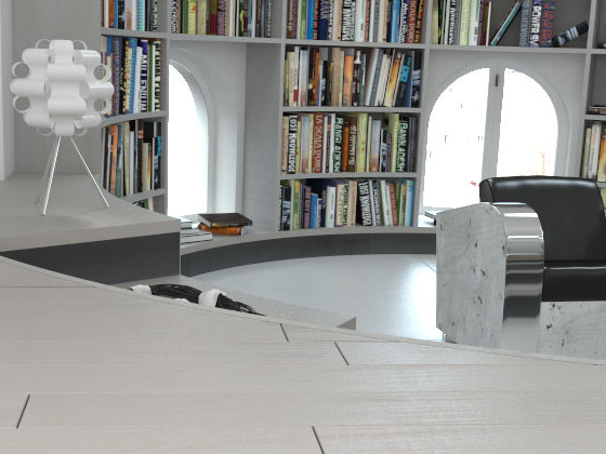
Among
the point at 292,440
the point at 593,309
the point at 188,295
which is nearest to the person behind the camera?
the point at 292,440

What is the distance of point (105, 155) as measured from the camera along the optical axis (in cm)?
426

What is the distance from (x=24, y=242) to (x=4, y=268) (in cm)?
41

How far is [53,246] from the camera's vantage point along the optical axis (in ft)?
8.63

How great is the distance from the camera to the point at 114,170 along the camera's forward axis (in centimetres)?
438

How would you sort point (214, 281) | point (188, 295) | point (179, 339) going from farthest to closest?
point (214, 281) > point (188, 295) > point (179, 339)

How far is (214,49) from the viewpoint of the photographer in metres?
5.55

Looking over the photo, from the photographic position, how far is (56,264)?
104 inches

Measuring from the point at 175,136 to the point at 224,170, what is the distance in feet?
69.5

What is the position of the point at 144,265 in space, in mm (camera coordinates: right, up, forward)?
(-474, -115, 2844)

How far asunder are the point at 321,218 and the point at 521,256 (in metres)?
2.36

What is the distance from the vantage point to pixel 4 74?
3.60 m

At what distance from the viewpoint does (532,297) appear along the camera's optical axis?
3.61 m

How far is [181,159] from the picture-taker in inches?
1059

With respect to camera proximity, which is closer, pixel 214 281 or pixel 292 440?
pixel 292 440

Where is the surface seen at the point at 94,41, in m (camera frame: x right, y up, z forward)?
(-0.83, 0.74, 3.81)

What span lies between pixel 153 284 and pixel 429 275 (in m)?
2.89

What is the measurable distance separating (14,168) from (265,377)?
264 cm

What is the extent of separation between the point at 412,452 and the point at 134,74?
138 inches

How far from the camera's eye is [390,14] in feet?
19.0

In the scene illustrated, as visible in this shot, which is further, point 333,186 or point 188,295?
point 333,186

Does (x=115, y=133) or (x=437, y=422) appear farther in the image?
(x=115, y=133)

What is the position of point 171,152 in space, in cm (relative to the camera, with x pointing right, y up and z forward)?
(-367, 206, 2665)
